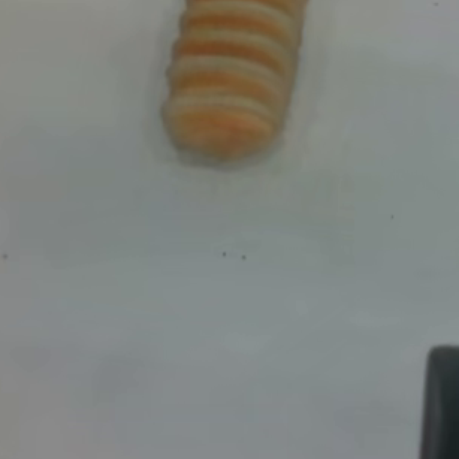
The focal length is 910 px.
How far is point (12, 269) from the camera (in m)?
0.444
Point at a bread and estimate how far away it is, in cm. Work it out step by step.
Pixel: (236, 33)
Edges: (179, 24), (299, 48)
Span in pixels = sqrt((299 - 179)**2 + (48 - 24)**2) = 122 px
Actual span ~ 6.4 cm
Distance = focal length * actual span / span in pixels = 910 * 6.4 / 122 = 47.7 cm
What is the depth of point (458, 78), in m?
0.501
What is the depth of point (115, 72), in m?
0.497
